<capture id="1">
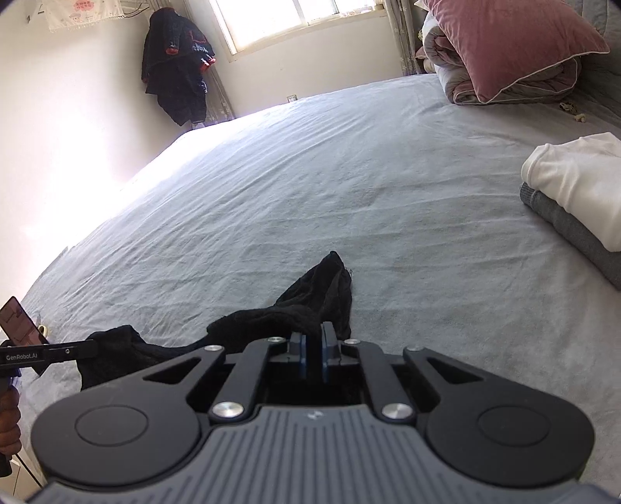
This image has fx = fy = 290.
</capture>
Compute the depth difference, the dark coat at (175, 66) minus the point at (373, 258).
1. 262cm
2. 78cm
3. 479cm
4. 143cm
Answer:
4.
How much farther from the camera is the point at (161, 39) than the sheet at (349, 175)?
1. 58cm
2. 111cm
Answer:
2.
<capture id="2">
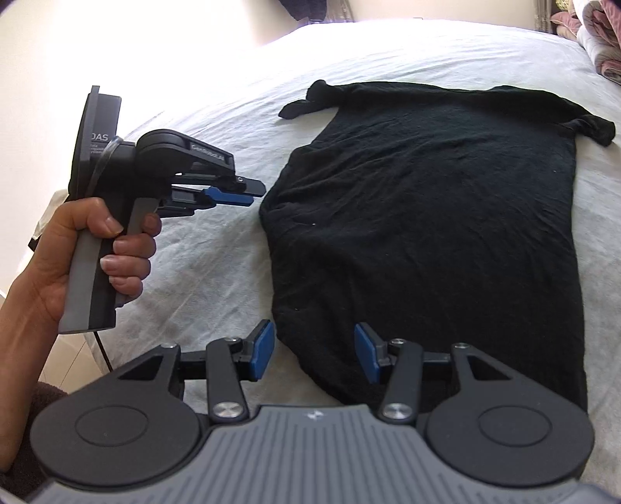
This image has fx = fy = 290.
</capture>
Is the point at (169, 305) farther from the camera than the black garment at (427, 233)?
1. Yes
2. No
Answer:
1.
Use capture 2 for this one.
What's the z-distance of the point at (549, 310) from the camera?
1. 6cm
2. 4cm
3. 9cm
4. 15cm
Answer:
4.
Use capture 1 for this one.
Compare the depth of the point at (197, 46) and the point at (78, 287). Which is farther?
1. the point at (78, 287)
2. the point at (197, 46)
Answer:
2.
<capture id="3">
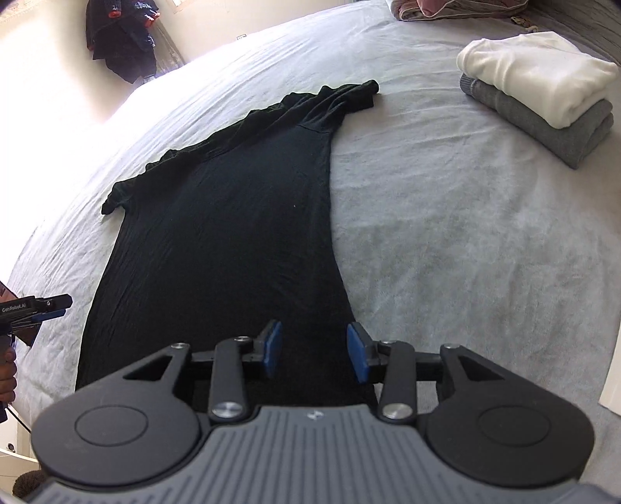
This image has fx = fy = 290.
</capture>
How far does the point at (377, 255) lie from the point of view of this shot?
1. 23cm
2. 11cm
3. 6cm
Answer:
1.
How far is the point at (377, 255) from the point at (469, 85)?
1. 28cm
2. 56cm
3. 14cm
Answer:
1.
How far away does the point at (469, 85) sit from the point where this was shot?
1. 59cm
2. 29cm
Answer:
2.
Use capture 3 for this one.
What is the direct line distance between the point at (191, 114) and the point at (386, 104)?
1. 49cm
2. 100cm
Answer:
1.
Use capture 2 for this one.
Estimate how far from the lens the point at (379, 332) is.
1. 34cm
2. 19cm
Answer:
2.
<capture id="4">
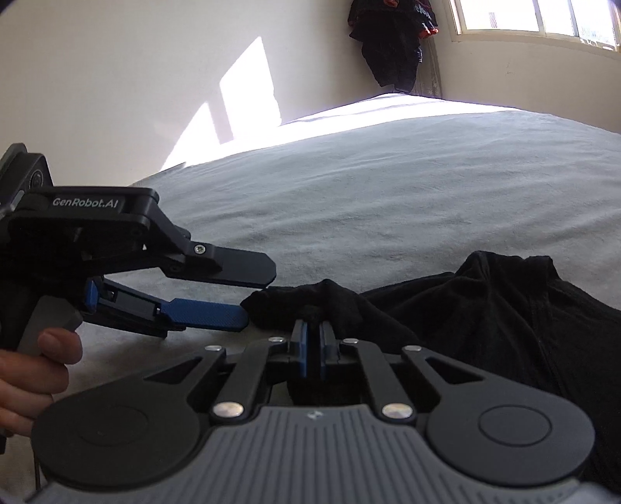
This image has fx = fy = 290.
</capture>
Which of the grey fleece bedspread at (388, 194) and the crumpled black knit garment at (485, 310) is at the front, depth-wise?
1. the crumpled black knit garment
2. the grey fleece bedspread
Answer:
1.
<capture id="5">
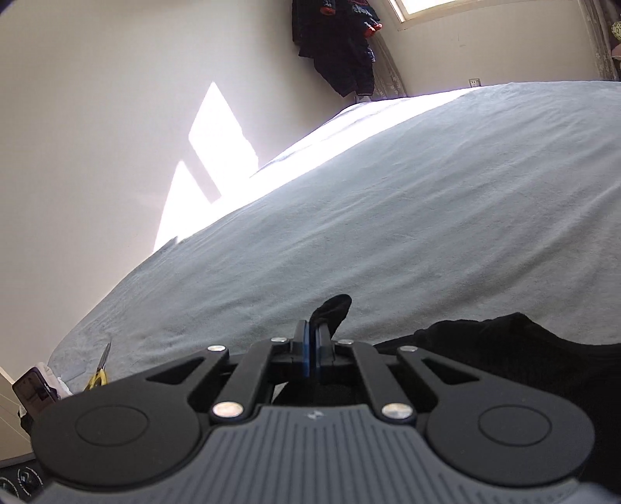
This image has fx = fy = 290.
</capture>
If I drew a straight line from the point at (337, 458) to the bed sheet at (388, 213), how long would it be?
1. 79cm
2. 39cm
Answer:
2.
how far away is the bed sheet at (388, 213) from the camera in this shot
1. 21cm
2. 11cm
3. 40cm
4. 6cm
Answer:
3.
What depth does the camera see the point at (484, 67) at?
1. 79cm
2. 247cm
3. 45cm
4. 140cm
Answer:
4.
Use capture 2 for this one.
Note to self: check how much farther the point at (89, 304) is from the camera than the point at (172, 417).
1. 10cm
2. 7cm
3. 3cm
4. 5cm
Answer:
1.
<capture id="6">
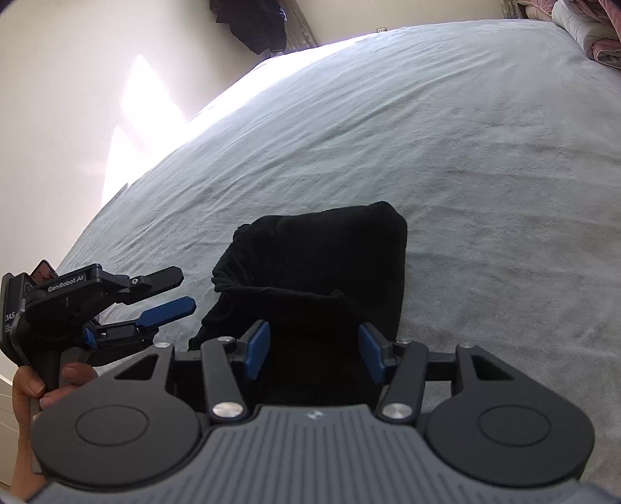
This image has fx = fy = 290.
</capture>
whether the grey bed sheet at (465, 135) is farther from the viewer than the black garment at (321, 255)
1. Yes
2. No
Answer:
1.
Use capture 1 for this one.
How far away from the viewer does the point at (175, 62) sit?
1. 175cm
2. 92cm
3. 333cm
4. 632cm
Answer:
1.
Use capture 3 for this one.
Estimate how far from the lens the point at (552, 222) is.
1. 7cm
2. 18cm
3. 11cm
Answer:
2.
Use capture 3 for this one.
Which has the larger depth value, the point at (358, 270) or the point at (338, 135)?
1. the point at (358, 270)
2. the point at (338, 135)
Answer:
2.
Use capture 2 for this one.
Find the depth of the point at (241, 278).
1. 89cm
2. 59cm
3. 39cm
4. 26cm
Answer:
4.
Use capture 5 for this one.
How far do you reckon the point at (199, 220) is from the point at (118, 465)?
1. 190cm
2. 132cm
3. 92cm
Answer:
3.
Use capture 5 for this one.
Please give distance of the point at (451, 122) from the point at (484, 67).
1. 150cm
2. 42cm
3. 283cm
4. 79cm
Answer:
1.
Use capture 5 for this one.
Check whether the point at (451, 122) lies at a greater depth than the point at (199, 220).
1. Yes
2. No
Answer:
2.
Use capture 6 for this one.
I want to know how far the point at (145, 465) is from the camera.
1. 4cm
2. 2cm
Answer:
1.
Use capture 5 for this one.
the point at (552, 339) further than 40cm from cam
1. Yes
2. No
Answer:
2.
